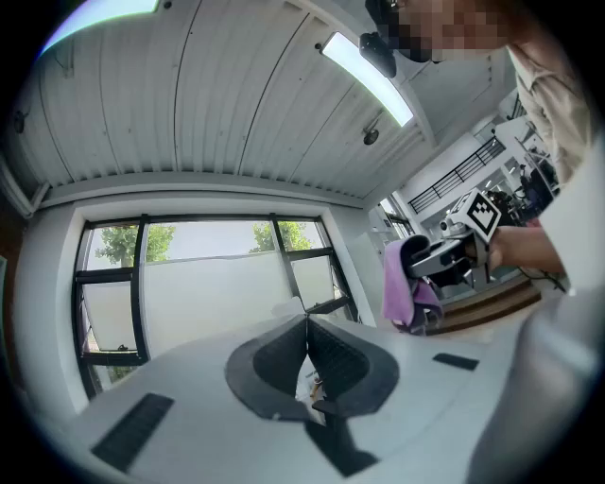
Can you tell how far the surface at 231,244 is from the camera? Report lengths in m.
Answer: approx. 1.70 m
Now determine: the surface at 254,159 or the surface at 218,146, which is farther from the camera?
Answer: the surface at 254,159
Of the surface at 329,205 and the surface at 349,317, which sits deeper in the scene?
Answer: the surface at 329,205
Which is closer: the surface at 353,175, the surface at 238,319?
Answer: the surface at 238,319
How much distance lies between the surface at 349,317 and the surface at 254,159, point to point? Report lengths in m.
Answer: approx. 2.69 m
How distant is the surface at 329,205 from the surface at 238,319? Report lengths in m.
Answer: approx. 2.23 m
